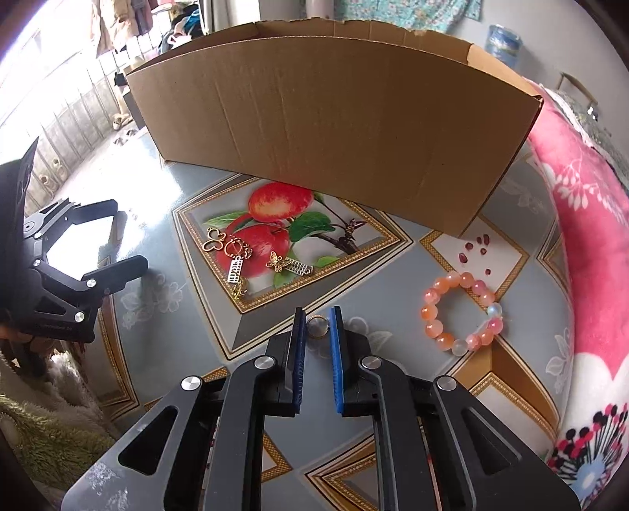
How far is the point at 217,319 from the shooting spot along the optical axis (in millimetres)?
98

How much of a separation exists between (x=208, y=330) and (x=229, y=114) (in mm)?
104

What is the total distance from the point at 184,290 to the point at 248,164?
8.0 centimetres

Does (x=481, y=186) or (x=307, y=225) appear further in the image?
(x=307, y=225)

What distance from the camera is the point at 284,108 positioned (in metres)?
0.09

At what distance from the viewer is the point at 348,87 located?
2.72 inches

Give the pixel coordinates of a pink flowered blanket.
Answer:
(589,235)

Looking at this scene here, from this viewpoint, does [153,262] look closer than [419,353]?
No

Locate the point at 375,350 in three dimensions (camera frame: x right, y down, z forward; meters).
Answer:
(0.022, 0.037, 0.090)

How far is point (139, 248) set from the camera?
4.68 inches

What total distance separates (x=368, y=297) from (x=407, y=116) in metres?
0.07

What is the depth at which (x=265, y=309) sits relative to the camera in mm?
101

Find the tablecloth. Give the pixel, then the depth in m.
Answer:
(164, 196), 0.138 m

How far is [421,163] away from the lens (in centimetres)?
8.6

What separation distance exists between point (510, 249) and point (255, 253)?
14.2cm

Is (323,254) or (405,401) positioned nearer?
(405,401)

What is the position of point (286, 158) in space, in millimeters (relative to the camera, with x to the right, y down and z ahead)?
(-18, -51, 116)

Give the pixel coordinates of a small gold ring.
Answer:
[317, 326]

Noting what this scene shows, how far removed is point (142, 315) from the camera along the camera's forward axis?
0.320 ft

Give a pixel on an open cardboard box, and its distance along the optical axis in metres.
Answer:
[333, 129], 0.090 metres

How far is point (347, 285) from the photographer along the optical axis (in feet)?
0.34
